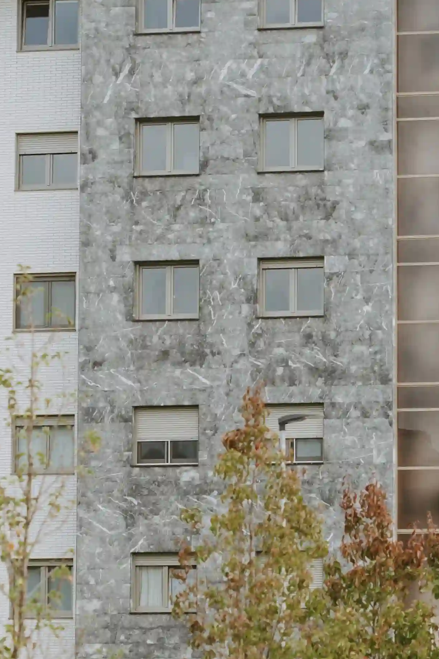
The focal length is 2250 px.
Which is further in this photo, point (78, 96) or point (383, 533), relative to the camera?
point (78, 96)

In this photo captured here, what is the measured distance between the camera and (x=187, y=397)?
47109mm

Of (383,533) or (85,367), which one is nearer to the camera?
(383,533)

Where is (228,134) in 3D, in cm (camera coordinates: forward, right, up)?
(4778, 19, 414)

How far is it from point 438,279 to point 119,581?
30.3 feet

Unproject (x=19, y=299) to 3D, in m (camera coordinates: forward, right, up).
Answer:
(17.54, -1.57, 0.23)

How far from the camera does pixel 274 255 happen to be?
4727cm

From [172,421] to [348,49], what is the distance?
342 inches

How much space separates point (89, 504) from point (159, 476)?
158 centimetres

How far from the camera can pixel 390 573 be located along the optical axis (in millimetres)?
26149

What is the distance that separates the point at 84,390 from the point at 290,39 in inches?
340

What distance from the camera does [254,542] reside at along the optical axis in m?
22.0

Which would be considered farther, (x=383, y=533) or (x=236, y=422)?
(x=236, y=422)

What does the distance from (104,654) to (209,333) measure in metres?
22.6

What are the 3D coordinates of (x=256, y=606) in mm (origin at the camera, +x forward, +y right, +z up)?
(19968, 325, -2450)

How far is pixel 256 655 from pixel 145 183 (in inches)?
1124

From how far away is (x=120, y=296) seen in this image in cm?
4742

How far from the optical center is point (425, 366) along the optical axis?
47.3m

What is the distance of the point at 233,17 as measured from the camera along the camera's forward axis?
158 feet

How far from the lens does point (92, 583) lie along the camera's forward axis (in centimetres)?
4649

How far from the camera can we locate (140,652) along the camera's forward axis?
151 ft
